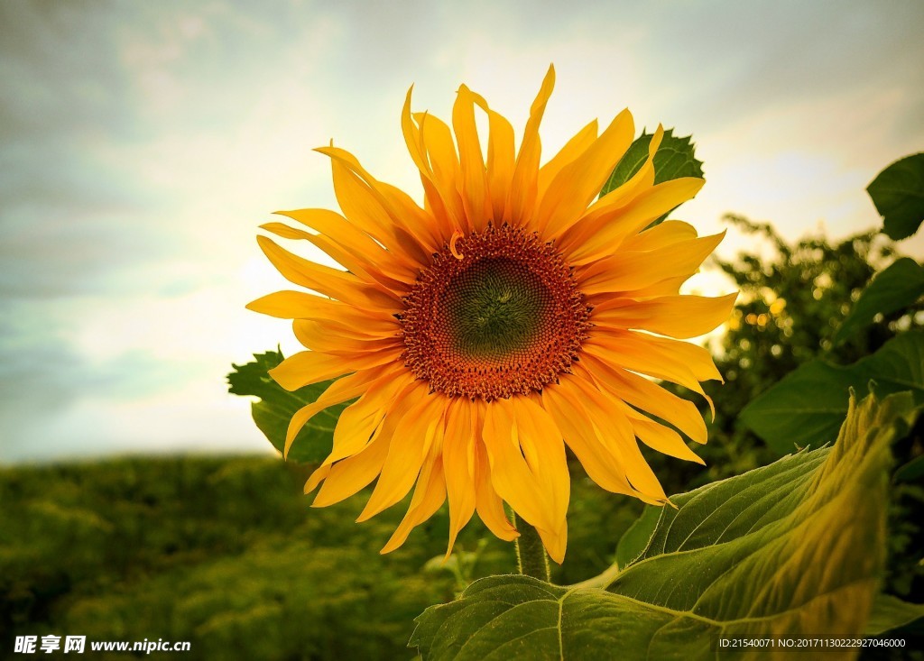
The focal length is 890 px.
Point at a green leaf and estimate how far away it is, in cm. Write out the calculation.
Pixel: (285, 408)
Edge pixels: (232, 364), (329, 453)
Span in pixels = √((329 − 232)² + (453 − 364)²) = 132 px
Actual span ≈ 6.5 cm
Distance from the camera = focal length × actual span ÷ span in pixels = 890 × 6.5 ÷ 132 = 43.8 cm
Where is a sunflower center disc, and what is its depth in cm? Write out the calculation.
Pixel: (494, 316)
Edge pixels: (404, 353), (576, 284)
Span in pixels = √((576 − 404)² + (353 − 284)²) = 185 px
Actual span ≈ 9.2 cm
Distance from the camera = focal length × actual span ÷ span in pixels = 890 × 9.2 ÷ 185 = 44.3 cm
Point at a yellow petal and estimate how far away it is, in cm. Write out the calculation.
Pixel: (530, 158)
Edge pixels: (516, 223), (549, 66)
Span in pixels = √((549 − 516)² + (223 − 66)²) = 160 px
Actual span ≈ 7.2 cm
Distance from the camera = focal length × actual span ÷ span in pixels = 890 × 7.2 ÷ 160 = 40.0 cm
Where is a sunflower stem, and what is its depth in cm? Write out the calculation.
Pixel: (530, 550)
Edge pixels: (508, 508), (546, 582)
Span in pixels = √((546 − 508)² + (582 − 508)²) = 83 px
Actual span ≈ 3.7 cm
Distance from the camera = focal length × actual span ÷ span in pixels = 890 × 3.7 ÷ 83 = 39.7 cm
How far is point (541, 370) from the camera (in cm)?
43.7
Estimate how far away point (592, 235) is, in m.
0.405
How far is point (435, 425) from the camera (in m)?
0.413
